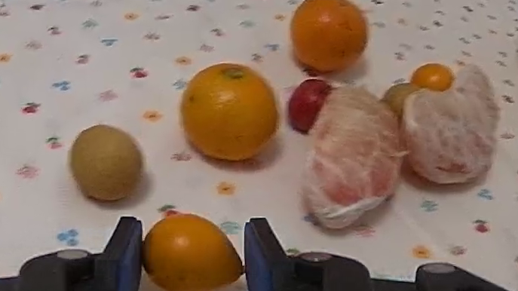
To push the tan round fruit at (x=103, y=158) off the nearer of the photo's left and right edges, which side of it do I poke, right or left?
Right
Splitting the photo down the middle, which half would be safe to throw away if the tan round fruit at (x=103, y=158) is needed, left or right?
Right
In a photo editor, should I drag the red fruit at (x=304, y=103) right or left to bring it horizontally closer to the small orange fruit at (x=187, y=249)?
Left
Rotate this image 180 degrees: would the small orange fruit at (x=187, y=249) then appear lower than the tan round fruit at (x=103, y=158)?
No
Printed on a clear overhead transparency and flipped over, which side of the small orange fruit at (x=187, y=249) would the red fruit at (x=304, y=103) show up on, left or right?
Left
